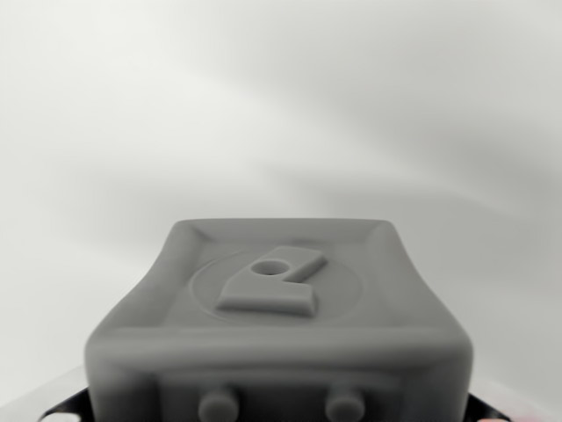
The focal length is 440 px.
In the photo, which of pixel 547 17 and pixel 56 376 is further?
pixel 56 376

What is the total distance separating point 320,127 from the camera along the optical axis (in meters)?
0.189

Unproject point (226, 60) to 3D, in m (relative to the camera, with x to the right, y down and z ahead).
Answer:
(-0.025, -0.062, 0.181)

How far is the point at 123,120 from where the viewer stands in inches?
7.42

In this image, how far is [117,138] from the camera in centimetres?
19.1

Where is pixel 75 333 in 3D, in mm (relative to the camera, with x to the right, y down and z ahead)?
(-104, 59, 217)

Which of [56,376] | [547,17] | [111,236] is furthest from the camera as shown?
[56,376]

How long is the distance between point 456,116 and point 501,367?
127 millimetres

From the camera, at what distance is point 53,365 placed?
0.222 metres

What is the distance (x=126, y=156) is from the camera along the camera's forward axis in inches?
7.59

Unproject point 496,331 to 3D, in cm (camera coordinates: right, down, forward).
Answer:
(10.0, 5.7, 21.6)

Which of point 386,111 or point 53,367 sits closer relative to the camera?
point 386,111

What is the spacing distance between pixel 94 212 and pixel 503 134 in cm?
18.1

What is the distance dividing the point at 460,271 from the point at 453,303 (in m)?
0.017

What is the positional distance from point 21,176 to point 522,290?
23.2cm

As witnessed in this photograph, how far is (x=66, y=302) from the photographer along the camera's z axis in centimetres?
21.3

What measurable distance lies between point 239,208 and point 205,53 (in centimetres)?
6.6

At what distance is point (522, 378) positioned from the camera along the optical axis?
0.732ft

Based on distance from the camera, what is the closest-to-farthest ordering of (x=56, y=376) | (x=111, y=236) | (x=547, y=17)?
(x=547, y=17) → (x=111, y=236) → (x=56, y=376)

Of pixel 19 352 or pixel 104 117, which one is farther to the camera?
pixel 19 352

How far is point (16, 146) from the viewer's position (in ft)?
0.630

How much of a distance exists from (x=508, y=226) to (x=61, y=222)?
0.201 metres

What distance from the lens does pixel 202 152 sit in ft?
0.630
